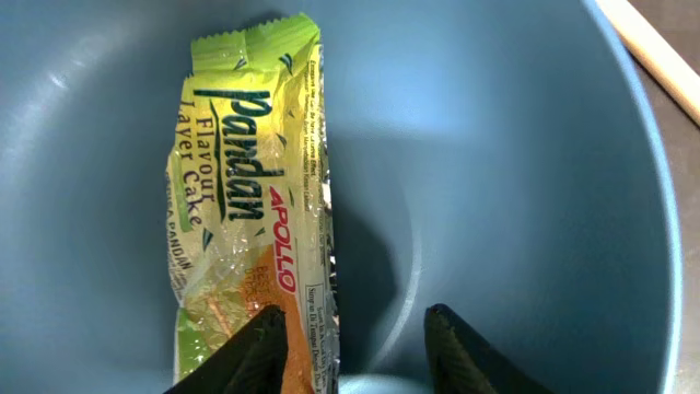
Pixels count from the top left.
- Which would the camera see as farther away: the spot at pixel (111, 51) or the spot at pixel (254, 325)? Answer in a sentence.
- Between the spot at pixel (111, 51) and the spot at pixel (254, 325), the more distant from the lens is the spot at pixel (111, 51).
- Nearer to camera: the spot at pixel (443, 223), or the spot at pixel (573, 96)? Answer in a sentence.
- For the spot at pixel (443, 223) versus the spot at pixel (573, 96), closer to the camera is the spot at pixel (573, 96).
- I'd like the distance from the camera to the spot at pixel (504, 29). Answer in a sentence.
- The depth at the spot at pixel (504, 29) is 7.9 cm.
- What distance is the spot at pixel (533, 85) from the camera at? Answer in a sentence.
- From where the picture was taken, the spot at pixel (533, 85) is about 8.0 cm away.
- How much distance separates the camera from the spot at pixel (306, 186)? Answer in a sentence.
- The distance from the camera to the spot at pixel (306, 186) is 9.5 cm.
